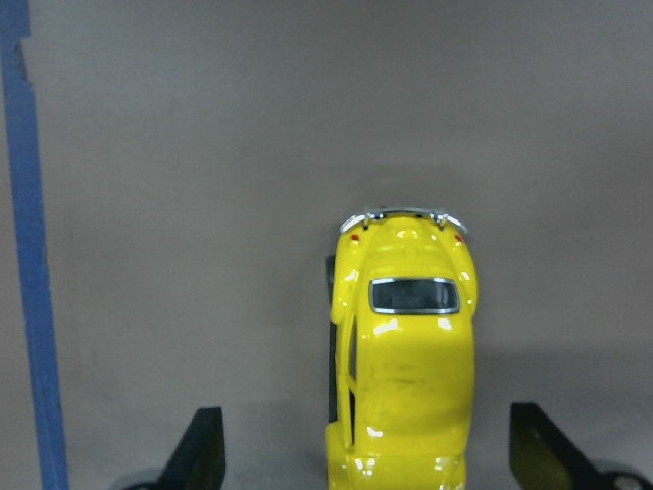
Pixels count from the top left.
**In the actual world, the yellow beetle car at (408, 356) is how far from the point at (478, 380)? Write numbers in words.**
five centimetres

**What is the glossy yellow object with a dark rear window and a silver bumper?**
A toy Beetle car.

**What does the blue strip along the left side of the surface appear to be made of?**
The blue strip appears to be made of adhesive tape.

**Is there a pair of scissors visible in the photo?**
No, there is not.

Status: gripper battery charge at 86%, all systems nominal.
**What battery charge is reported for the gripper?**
The reported gripper battery charge is 86%.

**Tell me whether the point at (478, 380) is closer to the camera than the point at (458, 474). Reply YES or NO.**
NO

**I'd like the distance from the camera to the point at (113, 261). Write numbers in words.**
sixteen centimetres

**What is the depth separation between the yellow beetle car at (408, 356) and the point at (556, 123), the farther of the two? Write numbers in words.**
two centimetres

